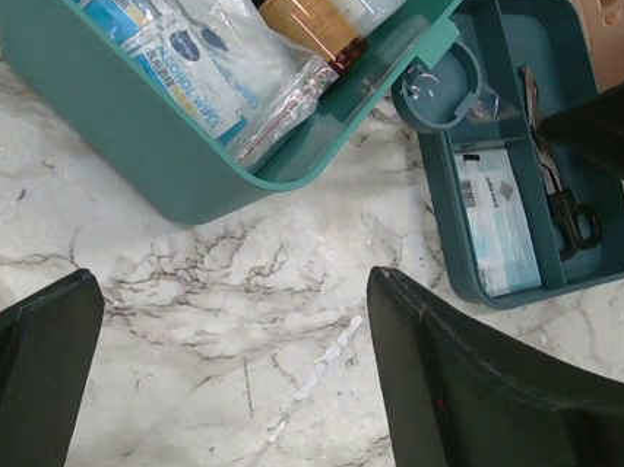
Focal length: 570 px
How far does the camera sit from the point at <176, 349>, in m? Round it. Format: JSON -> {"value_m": 0.30}
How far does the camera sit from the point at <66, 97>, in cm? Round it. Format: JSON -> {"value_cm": 25}
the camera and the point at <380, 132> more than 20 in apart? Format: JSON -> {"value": false}
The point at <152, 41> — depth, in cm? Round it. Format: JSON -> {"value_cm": 22}
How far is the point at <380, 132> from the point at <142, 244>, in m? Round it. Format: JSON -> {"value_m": 0.17}
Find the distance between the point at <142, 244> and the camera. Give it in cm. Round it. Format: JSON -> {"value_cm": 30}
